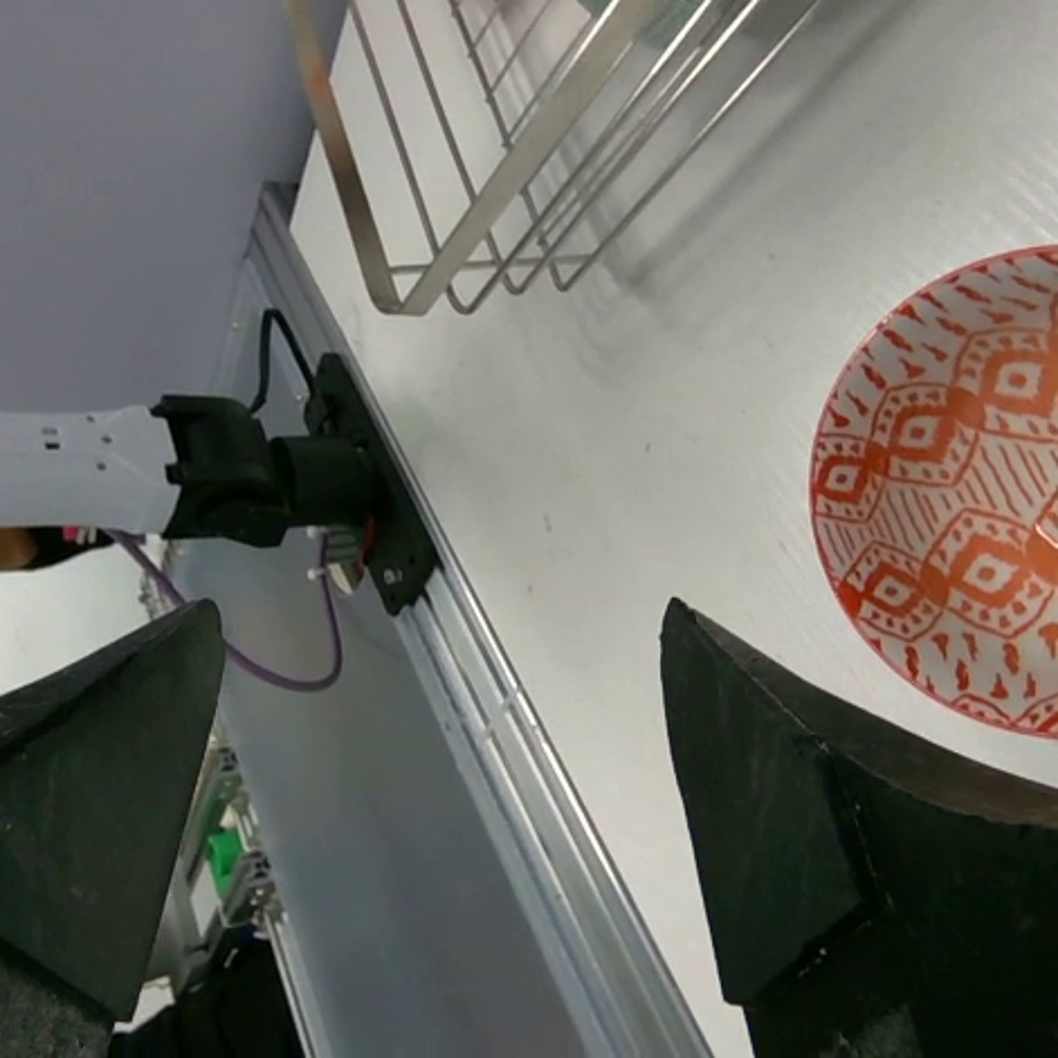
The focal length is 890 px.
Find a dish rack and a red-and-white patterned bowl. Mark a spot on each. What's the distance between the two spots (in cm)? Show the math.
Dish rack: pixel (643, 79), depth ≈ 37.6 cm
Red-and-white patterned bowl: pixel (993, 457), depth ≈ 24.8 cm
Gap in the image plane ≈ 18.5 cm
Depth gap = 37.6 − 24.8 = 12.8 cm
Straight-line distance = √(gap in the image plane² + depth gap²) = √(18.5² + 12.8²) = 22.5 cm
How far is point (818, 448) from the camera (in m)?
0.249
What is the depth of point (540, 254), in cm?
45.1
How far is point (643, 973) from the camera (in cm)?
42.5
